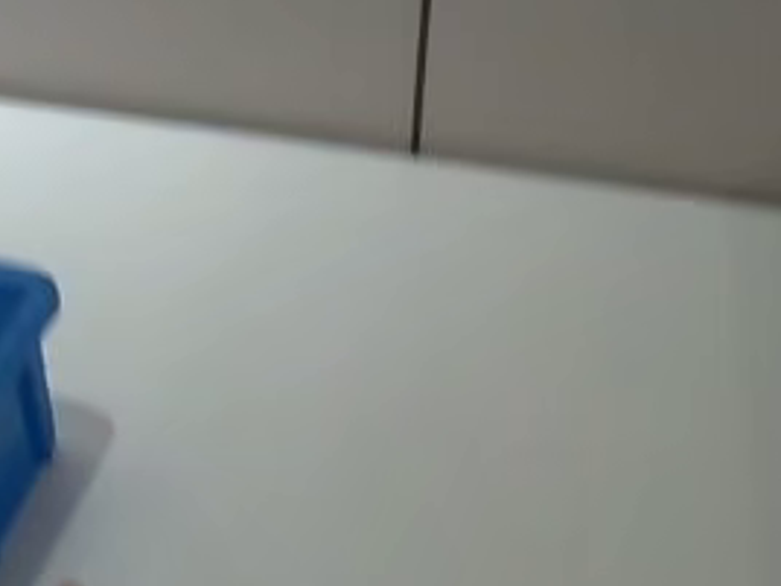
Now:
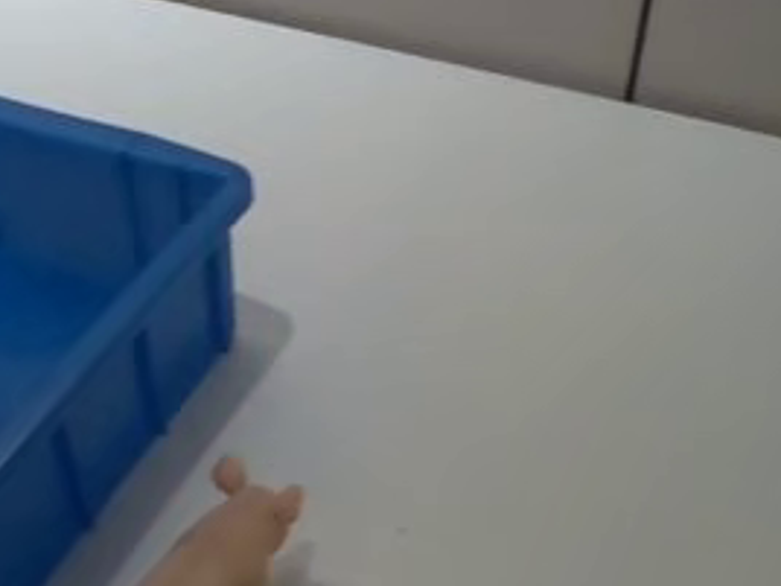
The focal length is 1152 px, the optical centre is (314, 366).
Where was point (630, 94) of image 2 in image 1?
[415, 145]
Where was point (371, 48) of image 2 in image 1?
[155, 126]
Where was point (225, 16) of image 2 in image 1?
[0, 106]
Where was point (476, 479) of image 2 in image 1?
[323, 560]
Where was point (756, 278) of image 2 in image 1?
[559, 320]
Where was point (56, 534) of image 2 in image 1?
out of view
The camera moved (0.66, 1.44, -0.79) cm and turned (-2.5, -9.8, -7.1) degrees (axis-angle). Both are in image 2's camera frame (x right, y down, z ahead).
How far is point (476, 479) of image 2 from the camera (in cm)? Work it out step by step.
Match in image 1: (323, 560)
Lens distortion: small
With the camera's turn undone = (323, 560) rotated by (2.5, 9.8, 7.1) degrees = (500, 523)
Shift in y = 523 − 479 = 44 px
Pixels from centre = 523 − 366 = 157 px
Depth = (focal length × move down − pixels from centre × move ahead) / shift = (1152 × 1.44 − 157 × (-0.79)) / 44 = (1658.88 − (-124.03)) / 44 = 1782.91 / 44 = 40.5 cm
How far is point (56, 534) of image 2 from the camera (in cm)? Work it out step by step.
Match in image 1: out of view, so can't triangulate
Depth ≈ 36.5 cm
